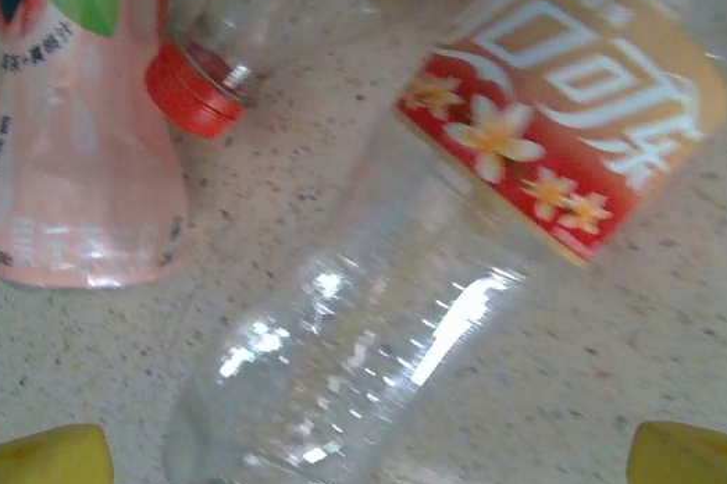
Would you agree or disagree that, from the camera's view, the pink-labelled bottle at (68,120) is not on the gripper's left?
disagree

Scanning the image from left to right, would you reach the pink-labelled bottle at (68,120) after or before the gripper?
before

